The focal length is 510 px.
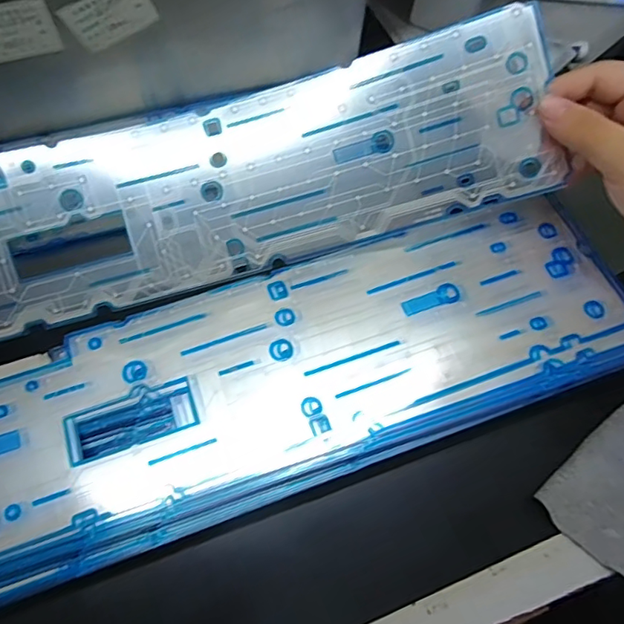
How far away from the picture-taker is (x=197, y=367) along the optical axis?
30.2cm

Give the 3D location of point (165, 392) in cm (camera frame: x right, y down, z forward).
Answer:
(-8.7, 4.7, 29.6)

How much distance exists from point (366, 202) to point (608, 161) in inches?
5.29

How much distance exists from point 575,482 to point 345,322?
0.560 feet

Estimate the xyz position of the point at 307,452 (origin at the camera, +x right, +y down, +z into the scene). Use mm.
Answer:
(-3, 78, 287)

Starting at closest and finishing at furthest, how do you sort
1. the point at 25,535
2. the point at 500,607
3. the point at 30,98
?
the point at 25,535 → the point at 500,607 → the point at 30,98

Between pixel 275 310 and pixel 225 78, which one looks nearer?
pixel 275 310

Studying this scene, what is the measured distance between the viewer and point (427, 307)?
0.328 meters

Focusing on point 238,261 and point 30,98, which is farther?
point 30,98

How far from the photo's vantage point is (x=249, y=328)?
0.315m

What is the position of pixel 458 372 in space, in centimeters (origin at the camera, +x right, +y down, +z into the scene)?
(8.6, 3.6, 31.1)

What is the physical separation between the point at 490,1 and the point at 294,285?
1.309 ft

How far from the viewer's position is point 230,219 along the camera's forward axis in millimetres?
328

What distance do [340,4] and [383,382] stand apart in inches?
12.15

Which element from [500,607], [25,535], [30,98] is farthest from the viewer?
[30,98]

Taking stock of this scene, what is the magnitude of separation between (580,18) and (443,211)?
0.370m

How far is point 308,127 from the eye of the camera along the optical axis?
0.326m

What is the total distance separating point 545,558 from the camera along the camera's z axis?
1.006 ft

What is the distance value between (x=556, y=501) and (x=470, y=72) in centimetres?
26.4

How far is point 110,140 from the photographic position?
320 mm

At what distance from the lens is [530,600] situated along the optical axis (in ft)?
0.973

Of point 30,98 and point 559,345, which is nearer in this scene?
point 559,345

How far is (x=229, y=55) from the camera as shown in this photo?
1.414 ft
